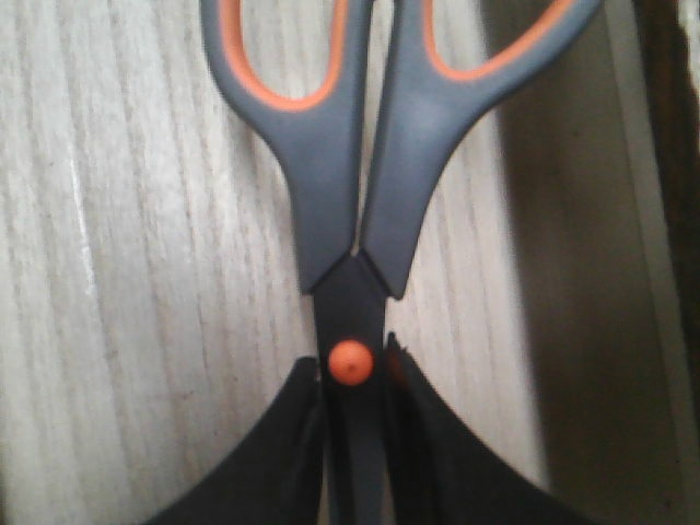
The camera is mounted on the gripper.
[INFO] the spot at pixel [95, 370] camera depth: 137 mm.
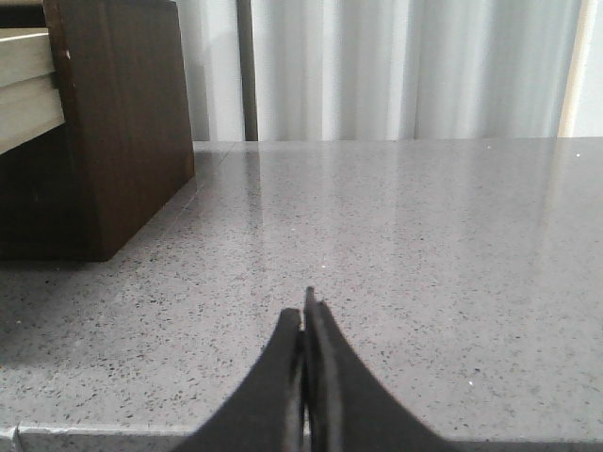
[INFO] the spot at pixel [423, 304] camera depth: 316 mm.
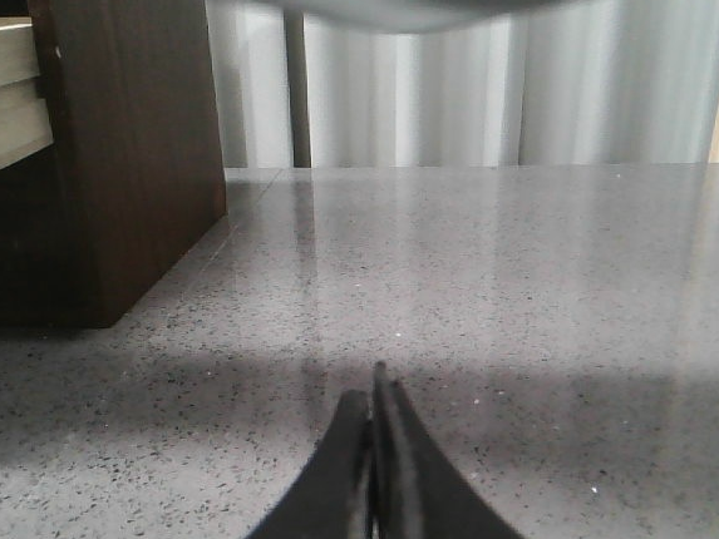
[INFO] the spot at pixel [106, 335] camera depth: 375 mm.
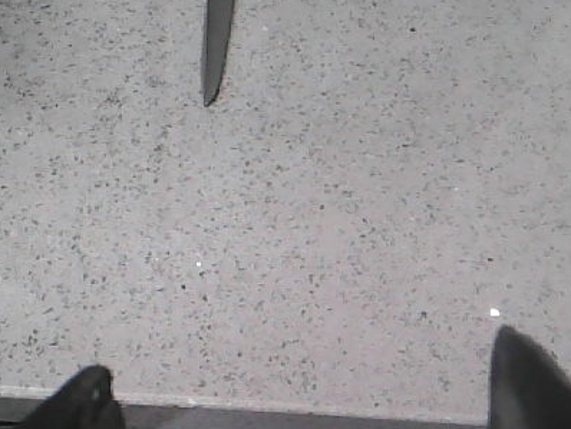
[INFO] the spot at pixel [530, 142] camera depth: 362 mm.
